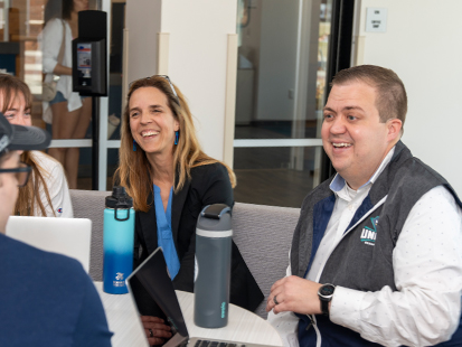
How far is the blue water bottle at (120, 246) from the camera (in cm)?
181.0
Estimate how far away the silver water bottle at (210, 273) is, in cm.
156.1
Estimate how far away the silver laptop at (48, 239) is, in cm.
165.8
